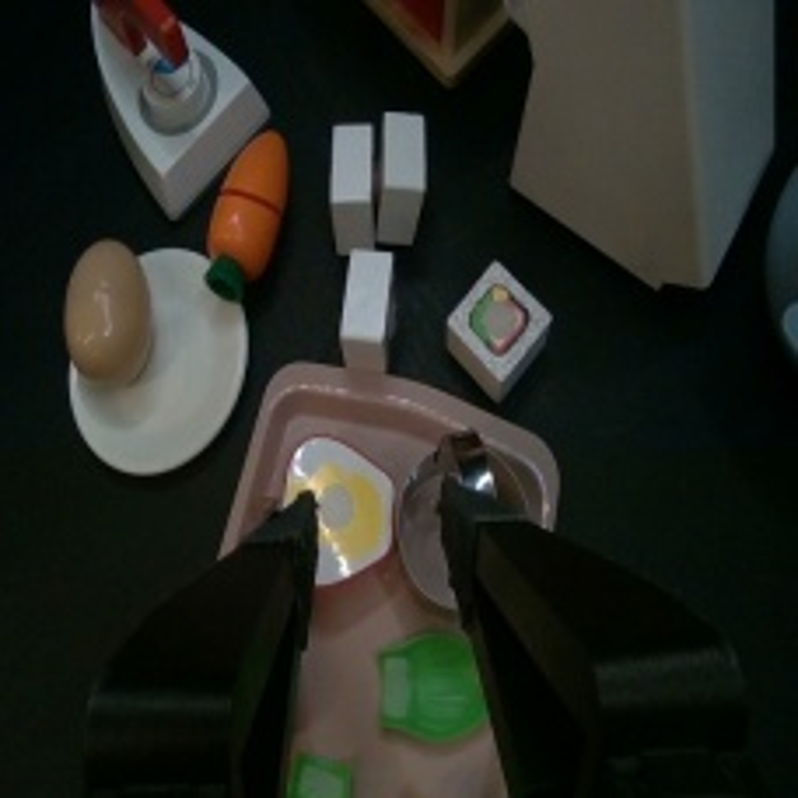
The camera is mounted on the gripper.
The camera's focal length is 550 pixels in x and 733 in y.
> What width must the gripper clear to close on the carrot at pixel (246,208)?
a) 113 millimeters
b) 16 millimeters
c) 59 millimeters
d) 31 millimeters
d
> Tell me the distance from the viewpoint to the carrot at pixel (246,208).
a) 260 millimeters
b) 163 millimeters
a
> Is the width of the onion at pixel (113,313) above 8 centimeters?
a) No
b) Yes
a
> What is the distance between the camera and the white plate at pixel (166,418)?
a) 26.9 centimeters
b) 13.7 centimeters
a
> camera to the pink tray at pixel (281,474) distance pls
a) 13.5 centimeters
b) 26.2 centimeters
b
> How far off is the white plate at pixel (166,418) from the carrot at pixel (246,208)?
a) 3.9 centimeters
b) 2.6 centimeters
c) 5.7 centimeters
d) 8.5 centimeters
d
